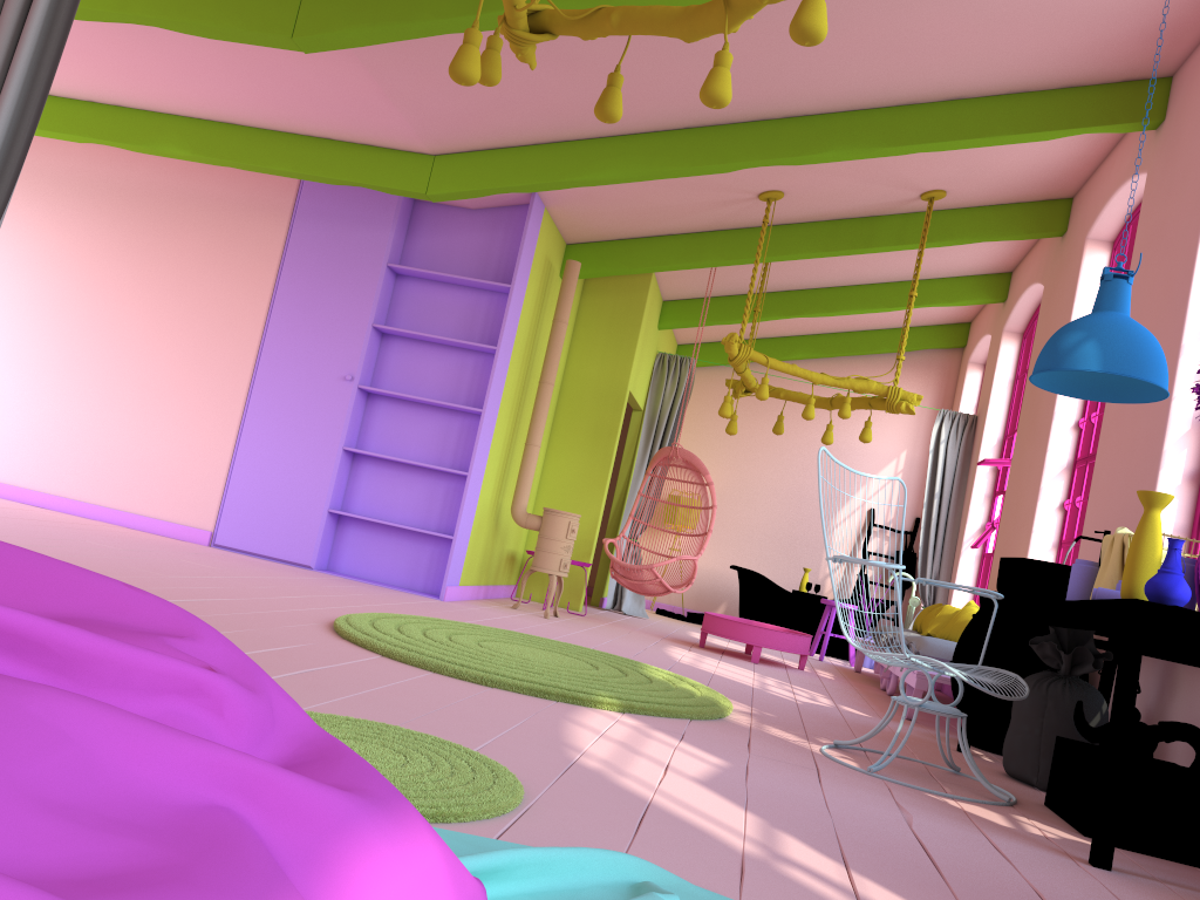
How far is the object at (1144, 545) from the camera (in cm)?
352.0
